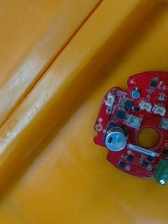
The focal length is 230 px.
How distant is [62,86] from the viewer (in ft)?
0.419

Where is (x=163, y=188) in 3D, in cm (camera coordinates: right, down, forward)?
(7.1, 6.9, 19.3)

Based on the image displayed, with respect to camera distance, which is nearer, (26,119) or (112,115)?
(26,119)

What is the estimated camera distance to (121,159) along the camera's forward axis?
0.191 m

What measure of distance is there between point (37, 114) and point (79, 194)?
0.104 metres

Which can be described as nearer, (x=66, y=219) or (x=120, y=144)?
(x=120, y=144)

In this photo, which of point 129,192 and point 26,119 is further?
point 129,192

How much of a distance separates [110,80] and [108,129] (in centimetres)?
4.0

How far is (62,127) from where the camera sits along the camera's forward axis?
196 millimetres

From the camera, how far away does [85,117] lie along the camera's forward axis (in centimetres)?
19.3

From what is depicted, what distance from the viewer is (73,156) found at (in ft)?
0.648

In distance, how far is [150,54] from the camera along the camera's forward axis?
18.3 cm

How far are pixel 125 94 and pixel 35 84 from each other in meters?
0.077

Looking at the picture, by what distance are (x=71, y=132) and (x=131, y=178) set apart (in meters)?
0.068

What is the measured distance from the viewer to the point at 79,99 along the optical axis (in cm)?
19.2

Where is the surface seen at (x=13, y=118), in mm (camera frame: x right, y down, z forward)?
(-40, 4, 132)

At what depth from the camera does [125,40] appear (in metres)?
0.182
